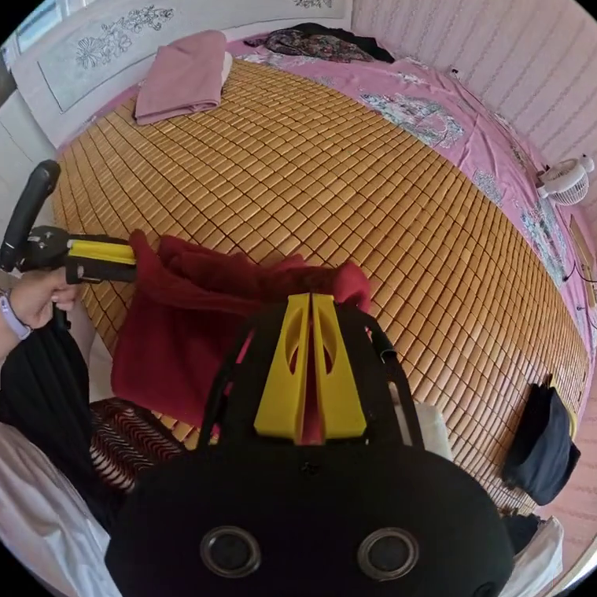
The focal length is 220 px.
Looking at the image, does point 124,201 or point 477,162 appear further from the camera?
point 477,162

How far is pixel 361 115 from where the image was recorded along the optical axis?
0.453 meters

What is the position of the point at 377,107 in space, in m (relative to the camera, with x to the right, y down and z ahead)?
(0.221, -0.561, 0.475)

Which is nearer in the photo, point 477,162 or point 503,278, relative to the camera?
point 503,278

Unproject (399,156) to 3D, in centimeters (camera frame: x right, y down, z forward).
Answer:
(23.1, -33.1, 41.4)

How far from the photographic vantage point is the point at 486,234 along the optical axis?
0.378m

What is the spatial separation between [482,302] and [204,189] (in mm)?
569

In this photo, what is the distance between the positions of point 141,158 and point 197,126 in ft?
0.501

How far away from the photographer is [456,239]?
1.214ft

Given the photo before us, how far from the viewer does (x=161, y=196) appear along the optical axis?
346 mm

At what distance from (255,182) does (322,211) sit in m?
0.135

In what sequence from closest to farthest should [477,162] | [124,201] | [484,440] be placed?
[484,440]
[124,201]
[477,162]

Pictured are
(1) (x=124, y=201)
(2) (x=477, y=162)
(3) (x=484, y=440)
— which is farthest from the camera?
(2) (x=477, y=162)

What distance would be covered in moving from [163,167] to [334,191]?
0.356 m

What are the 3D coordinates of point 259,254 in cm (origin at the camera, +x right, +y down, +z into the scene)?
(-5.9, -6.7, 33.0)

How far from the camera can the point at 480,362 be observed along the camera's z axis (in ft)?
1.015

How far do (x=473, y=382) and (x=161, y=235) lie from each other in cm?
59.9

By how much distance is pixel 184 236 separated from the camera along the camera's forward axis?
33.0 cm

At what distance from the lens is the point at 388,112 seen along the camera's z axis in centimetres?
47.4

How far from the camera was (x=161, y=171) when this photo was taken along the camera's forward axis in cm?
36.2

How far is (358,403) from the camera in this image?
6.4 centimetres

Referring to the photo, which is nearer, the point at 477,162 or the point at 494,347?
the point at 494,347

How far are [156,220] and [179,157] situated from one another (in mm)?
163
